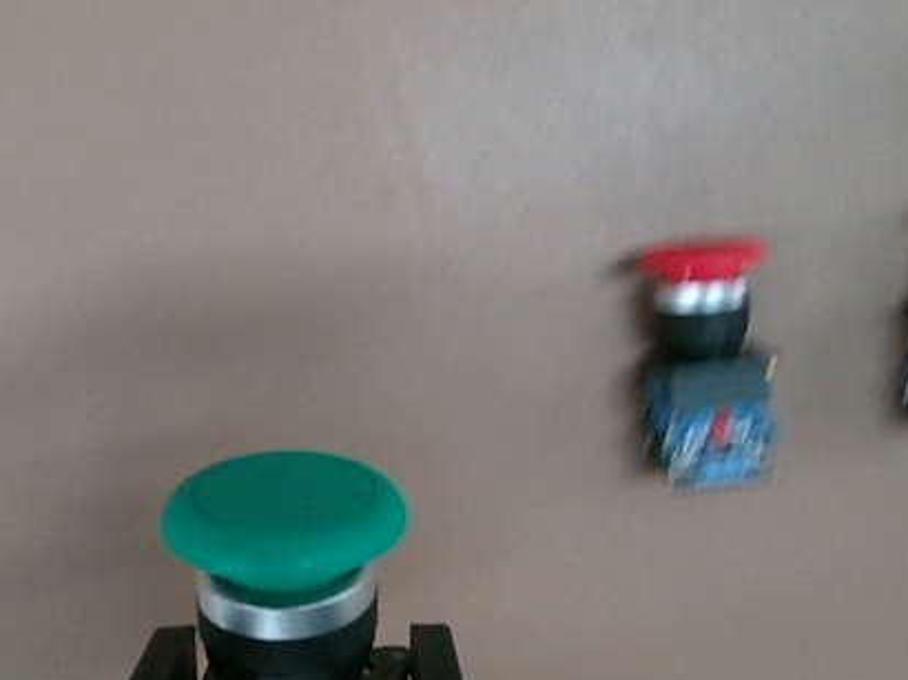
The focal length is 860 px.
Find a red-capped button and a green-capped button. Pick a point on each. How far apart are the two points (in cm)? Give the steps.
Red-capped button: pixel (709, 260), depth: about 26.6 cm
Green-capped button: pixel (280, 521), depth: about 13.4 cm
Offset across the image: about 13.4 cm
Depth offset = 26.6 - 13.4 = 13.2 cm
Total distance = sqrt(offset across the image^2 + depth offset^2) = sqrt(13.4^2 + 13.2^2) = 18.8 cm
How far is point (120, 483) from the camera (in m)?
0.306
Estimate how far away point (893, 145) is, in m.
0.282
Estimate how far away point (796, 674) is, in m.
0.314
